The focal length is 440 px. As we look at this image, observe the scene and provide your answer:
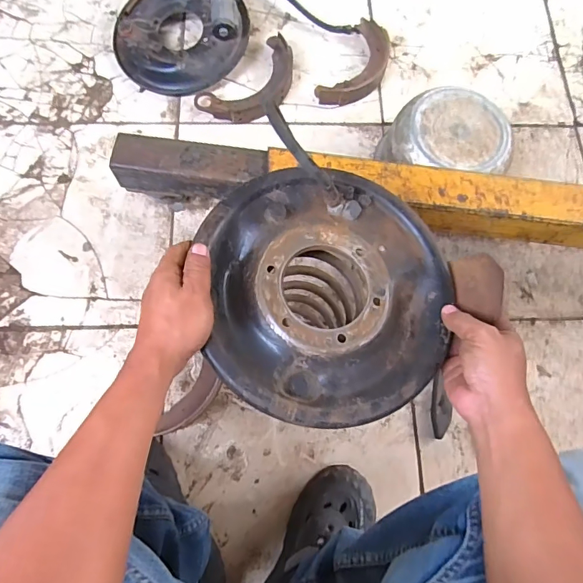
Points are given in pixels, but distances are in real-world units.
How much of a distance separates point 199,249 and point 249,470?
406 millimetres

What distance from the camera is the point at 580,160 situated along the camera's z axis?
34.24 inches

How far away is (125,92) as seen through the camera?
2.860ft

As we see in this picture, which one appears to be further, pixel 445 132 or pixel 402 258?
pixel 445 132

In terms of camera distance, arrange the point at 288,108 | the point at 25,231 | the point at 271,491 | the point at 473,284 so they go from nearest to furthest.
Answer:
1. the point at 473,284
2. the point at 271,491
3. the point at 25,231
4. the point at 288,108

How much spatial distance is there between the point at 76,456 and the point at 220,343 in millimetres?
151

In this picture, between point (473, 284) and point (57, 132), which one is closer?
point (473, 284)

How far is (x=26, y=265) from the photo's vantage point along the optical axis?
2.510ft

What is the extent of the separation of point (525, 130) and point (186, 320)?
830 mm

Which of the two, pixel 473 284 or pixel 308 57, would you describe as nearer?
pixel 473 284

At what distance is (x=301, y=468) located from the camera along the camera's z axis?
2.243ft

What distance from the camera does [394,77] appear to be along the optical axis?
0.906m

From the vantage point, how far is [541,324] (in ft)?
2.538

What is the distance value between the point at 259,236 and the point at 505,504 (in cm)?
32.0

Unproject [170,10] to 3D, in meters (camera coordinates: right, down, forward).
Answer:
(-0.243, -0.565, 0.890)

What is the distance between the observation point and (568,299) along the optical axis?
0.793 meters

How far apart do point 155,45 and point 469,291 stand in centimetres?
78.6

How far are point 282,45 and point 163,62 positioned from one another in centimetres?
23.3

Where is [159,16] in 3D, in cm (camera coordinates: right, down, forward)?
(-26.5, -55.2, 88.8)

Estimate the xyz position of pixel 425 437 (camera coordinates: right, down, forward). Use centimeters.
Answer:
(21.6, 23.6, 71.2)

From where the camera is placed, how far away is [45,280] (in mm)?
758

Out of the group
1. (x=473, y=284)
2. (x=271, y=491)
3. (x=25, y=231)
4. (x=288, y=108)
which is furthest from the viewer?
(x=288, y=108)

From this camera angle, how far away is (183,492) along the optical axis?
2.173 feet
